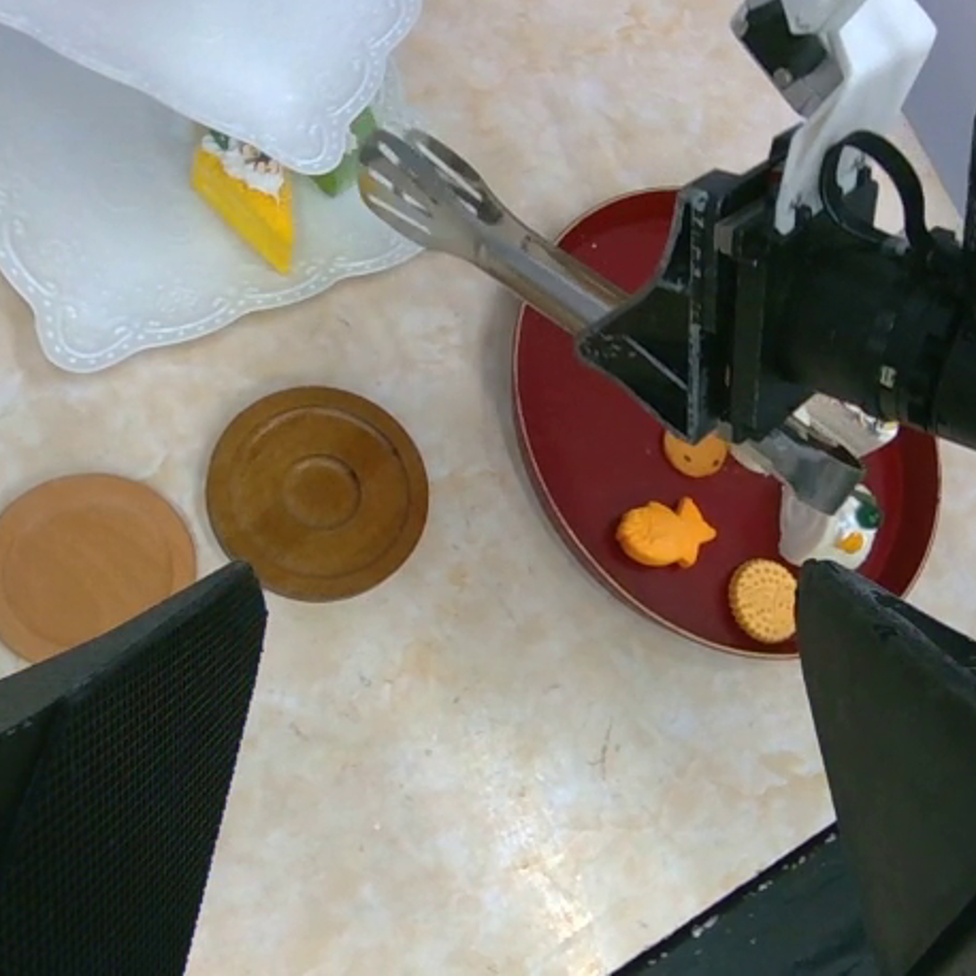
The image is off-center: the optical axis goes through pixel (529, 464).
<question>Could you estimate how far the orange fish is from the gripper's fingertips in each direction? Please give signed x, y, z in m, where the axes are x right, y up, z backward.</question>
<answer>(0.074, -0.019, -0.363)</answer>
